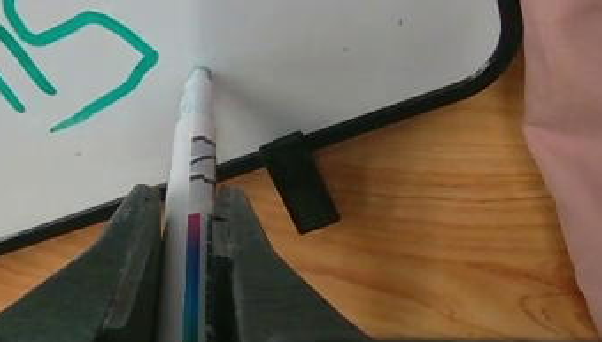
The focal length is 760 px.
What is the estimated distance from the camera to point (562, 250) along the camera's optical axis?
22.6cm

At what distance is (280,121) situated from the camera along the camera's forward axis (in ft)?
0.69

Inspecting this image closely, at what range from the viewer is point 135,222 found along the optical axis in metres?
0.12

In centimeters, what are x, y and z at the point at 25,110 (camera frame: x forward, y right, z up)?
(20.0, -7.5, 1.6)

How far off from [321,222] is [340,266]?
19mm

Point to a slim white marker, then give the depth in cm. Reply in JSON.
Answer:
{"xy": [195, 132], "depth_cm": 16.9}

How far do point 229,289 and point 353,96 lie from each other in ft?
0.40

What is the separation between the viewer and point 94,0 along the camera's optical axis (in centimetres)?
18.4

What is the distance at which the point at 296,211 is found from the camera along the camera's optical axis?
0.22 m

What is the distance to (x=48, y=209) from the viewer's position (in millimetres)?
221

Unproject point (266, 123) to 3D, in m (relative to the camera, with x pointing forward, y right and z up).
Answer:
(0.211, -0.010, 0.014)

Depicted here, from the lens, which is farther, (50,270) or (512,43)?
(50,270)

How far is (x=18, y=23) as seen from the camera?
7.30 inches

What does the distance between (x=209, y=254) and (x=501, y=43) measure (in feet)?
0.39

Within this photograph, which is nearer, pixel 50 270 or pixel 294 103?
pixel 294 103

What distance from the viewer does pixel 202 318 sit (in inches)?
4.23

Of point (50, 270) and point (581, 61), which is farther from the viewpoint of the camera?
point (50, 270)
